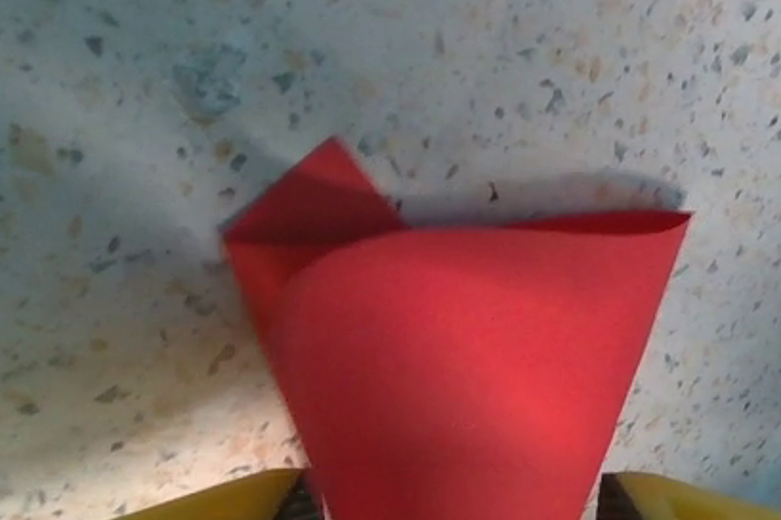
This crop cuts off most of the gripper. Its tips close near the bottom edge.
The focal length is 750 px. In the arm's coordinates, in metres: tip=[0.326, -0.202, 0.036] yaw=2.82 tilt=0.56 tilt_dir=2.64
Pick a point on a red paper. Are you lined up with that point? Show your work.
Red paper: at (455, 366)
Spot straight below the gripper: (387, 407)
Error right in the picture ≈ 0.011 m
Error up in the picture ≈ 0.003 m
Picture right, in the arm's axes = (cos(yaw), sin(yaw)) = (cos(2.82), sin(2.82)) = (-0.949, 0.316)
Picture up, in the arm's axes = (-sin(yaw), cos(yaw)) = (-0.316, -0.949)
Move = error right × picture right + error up × picture up = 0.011 × (-0.949, 0.316) + 0.003 × (-0.316, -0.949) = (-0.011, 0.001) m
Target = tip + move = (0.326, -0.202) + (-0.011, 0.001) = (0.315, -0.201) m
Distance to move = √((-0.011)² + 0.001²) = 0.011 m
Lined up (within 0.02 m)? 0.011 < 0.02, so yes
